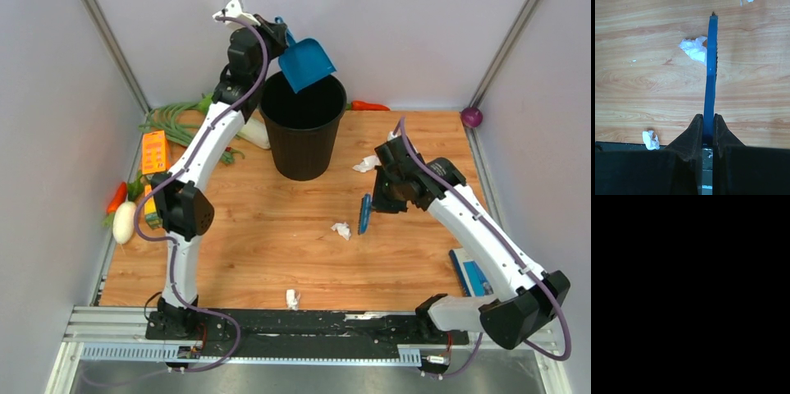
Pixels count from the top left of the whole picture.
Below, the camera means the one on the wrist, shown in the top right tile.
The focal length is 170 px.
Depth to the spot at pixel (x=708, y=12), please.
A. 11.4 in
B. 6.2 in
A. 11.4 in
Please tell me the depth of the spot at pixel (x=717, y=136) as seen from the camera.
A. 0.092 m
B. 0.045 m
A. 0.092 m
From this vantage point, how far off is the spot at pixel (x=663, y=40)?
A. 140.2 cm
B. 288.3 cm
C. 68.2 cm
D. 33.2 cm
D. 33.2 cm
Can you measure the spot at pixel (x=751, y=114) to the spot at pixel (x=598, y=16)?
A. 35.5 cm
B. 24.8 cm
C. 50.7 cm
A. 35.5 cm
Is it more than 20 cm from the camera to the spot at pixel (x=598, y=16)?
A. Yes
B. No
A. Yes
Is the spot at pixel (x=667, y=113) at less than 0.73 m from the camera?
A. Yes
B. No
A. Yes
